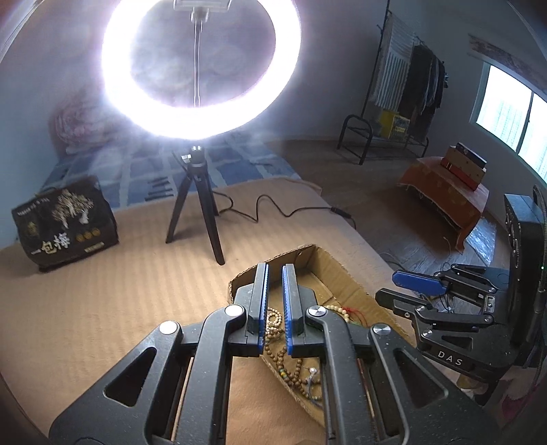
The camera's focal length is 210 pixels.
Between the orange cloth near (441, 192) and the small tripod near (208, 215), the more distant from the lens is the orange cloth.
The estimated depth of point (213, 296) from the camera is 0.307m.
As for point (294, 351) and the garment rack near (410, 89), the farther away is the garment rack near (410, 89).
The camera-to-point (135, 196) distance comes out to 0.475m.
